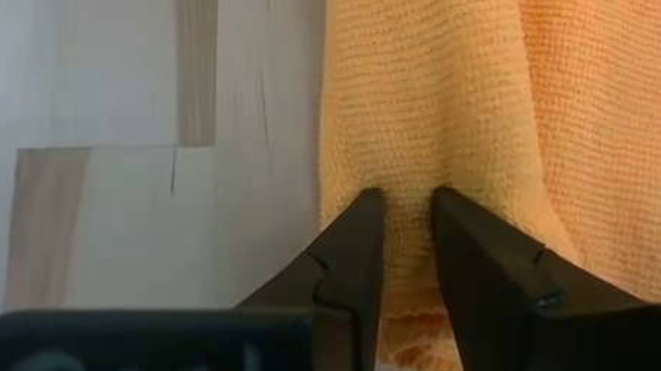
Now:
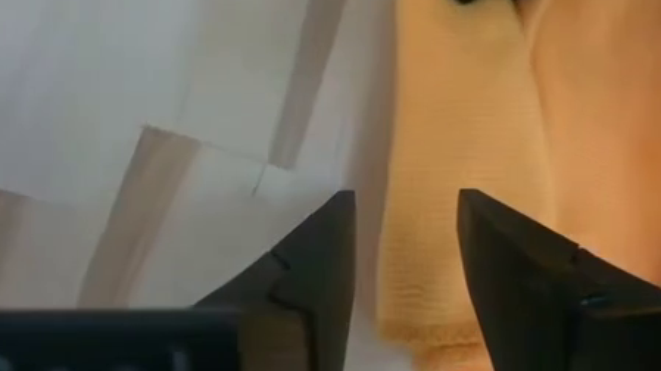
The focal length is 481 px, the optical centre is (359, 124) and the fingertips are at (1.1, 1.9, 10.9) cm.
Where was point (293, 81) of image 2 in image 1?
[182, 49]
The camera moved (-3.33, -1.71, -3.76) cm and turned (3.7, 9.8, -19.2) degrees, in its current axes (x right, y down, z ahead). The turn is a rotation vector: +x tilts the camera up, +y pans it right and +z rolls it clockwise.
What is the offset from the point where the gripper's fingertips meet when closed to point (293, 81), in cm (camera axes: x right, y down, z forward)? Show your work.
In image 1: (182, 49)
Lens distortion: small
Without the rotation = (182, 49) rotated by (-3.7, -9.8, 19.2) degrees = (119, 4)
Disparity in x = 119 - 293 = -174 px
Pixels from centre = 119 - 359 = -240 px
Depth = (focal length * move right - pixels from centre * move ahead) / disparity = (481 * (-3.33) - (-240) * (-3.76)) / (-174) = (-1601.73 - 902.4) / (-174) = -2504.13 / (-174) = 14.4 cm
Right of the camera = (x - centre x) * depth / focal length = (293 - 359) * 14.4 / 481 = -2.0 cm
Down from the camera = (y - centre y) * depth / focal length = (81 - 124) * 14.4 / 481 = -1.3 cm
From the fingertips = (right, down, depth) - fingertips = (-2.0, -1.3, 14.4) - (1.1, 1.9, 10.9) = (-3.1, -3.2, 3.5) cm
Between the fingers? no
